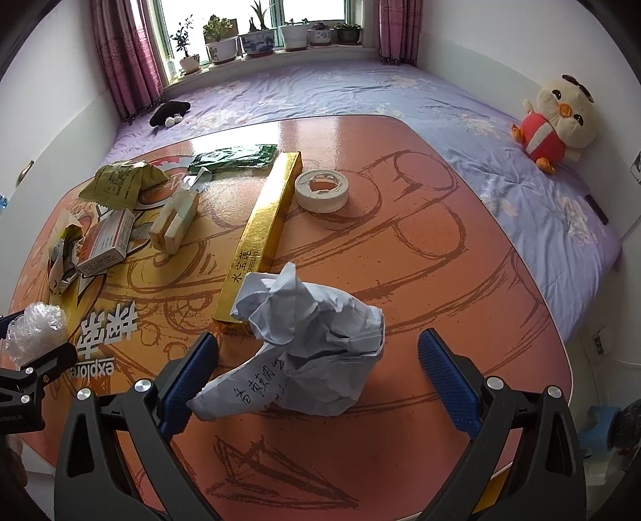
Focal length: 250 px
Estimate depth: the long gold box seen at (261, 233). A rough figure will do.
roughly 6 inches
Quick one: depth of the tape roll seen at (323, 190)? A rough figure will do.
roughly 7 inches
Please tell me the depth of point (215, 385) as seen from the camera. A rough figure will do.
roughly 3 inches
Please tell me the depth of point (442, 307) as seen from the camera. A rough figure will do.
roughly 5 inches
